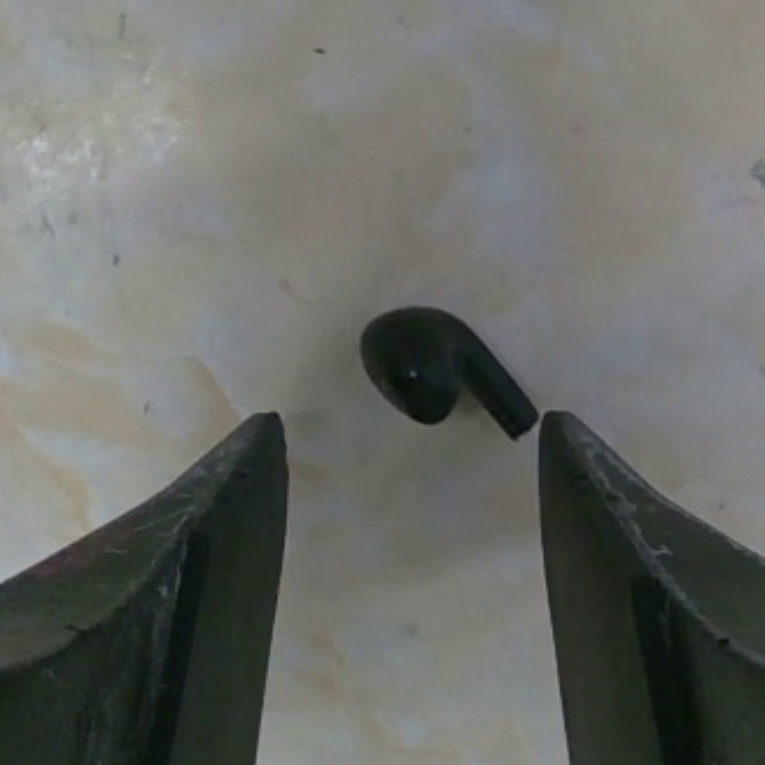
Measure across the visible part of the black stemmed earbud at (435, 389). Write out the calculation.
Physical size ≈ 1.6 cm
Endpoints: (408, 417), (481, 344)
Apparent size = √((481 − 408)² + (417 − 344)²) = 103 px
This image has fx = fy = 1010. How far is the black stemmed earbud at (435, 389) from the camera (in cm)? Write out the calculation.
Distance from the camera = focal length × physical size / apparent size = 1010 × 1.6 / 103 = 15.7 cm
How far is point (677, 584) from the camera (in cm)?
8.6
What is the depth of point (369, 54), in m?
0.148
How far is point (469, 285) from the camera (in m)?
0.157
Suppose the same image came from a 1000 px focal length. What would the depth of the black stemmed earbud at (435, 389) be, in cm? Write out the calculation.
Distance from the camera = focal length × physical size / apparent size = 1000 × 1.6 / 103 = 15.5 cm
